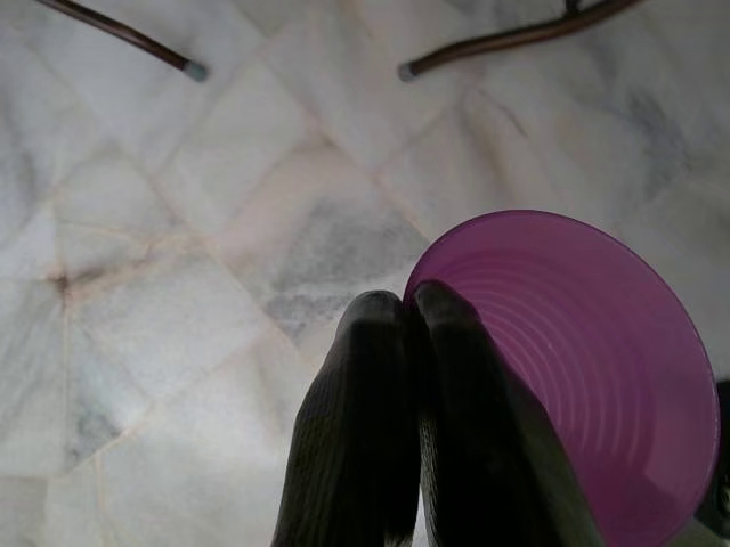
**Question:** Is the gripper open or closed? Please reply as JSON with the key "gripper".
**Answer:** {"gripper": "closed"}

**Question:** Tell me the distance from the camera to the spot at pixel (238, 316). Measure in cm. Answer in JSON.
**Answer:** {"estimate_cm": 73.7}

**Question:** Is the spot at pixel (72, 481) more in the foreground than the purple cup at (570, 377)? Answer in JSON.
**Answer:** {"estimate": false}

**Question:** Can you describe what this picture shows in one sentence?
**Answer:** Two dark gripper fingers pinch the rim of a purple cup above a pale, marble-like tiled floor, with two dark metal legs at the top of the view.

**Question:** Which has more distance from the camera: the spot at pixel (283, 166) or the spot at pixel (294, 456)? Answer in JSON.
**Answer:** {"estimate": "spot at pixel (283, 166)"}

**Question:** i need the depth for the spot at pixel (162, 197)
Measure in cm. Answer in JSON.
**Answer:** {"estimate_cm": 77.6}

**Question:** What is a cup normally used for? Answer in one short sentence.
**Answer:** It is used for holding and drinking liquids.

